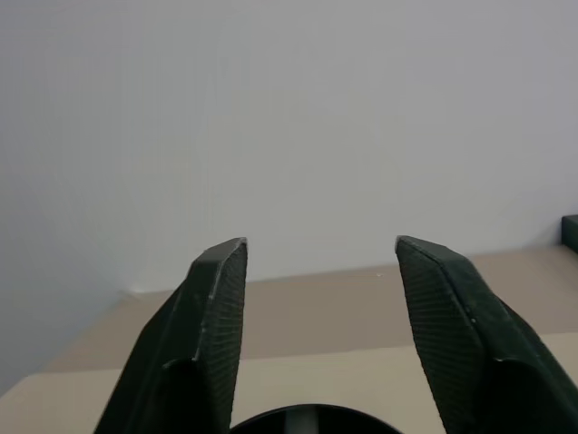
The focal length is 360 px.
Input: Is the gap between the camera and the spot at x=467, y=272 smaller than 9 centimeters?
a) No
b) Yes
Output: b
Input: Depth reading at the spot at x=416, y=296?
a) 6.0 centimeters
b) 12.7 centimeters
c) 18.5 centimeters
d) 8.7 centimeters
Output: d
Input: distance camera the spot at x=223, y=229
a) 109.7 centimeters
b) 51.8 centimeters
Output: b
Input: Distance of the spot at x=464, y=291 from the lens?
a) 10.6 centimeters
b) 17.0 centimeters
c) 6.6 centimeters
Output: c
Input: Is the separation between the spot at x=514, y=325 and the camera under 10 centimeters?
a) No
b) Yes
Output: b
Input: Say how far the spot at x=514, y=325 is from the spot at x=124, y=300.
a) 59.5 centimeters
b) 125.8 centimeters
Output: a
Input: Range to the spot at x=456, y=274?
a) 7.0 centimeters
b) 13.0 centimeters
c) 3.8 centimeters
Output: a
Input: Are the camera and the spot at x=124, y=300 separated by more than 130 centimeters?
a) Yes
b) No
Output: b
